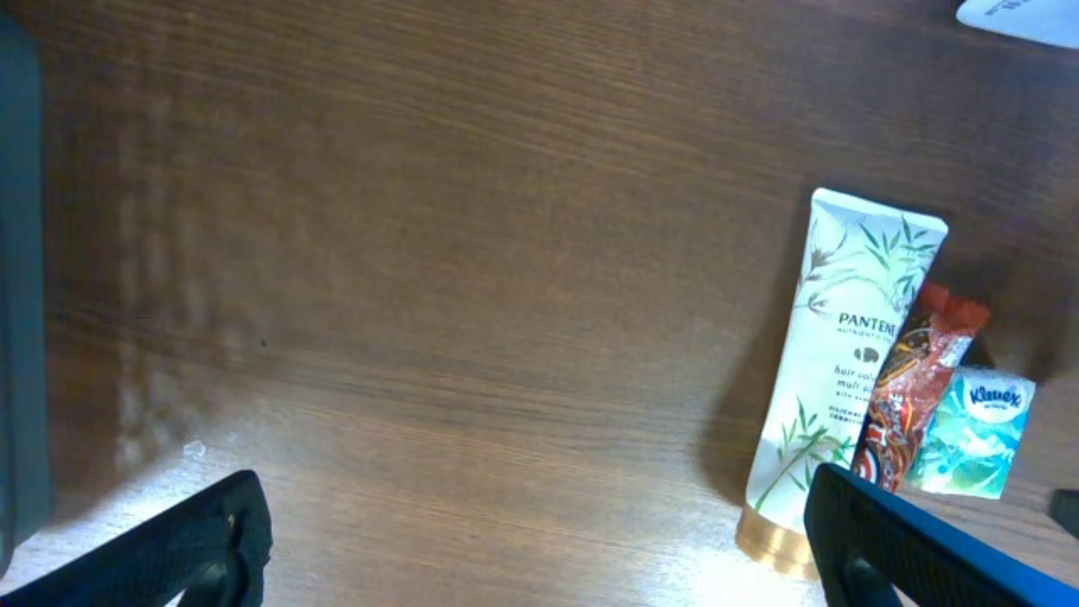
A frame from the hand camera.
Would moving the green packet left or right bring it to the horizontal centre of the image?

left

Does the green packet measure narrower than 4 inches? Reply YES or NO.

YES

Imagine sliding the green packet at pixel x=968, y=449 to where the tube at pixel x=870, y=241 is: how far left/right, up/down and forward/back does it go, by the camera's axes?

2.6 inches left / 4.6 inches up / 0.6 inches back

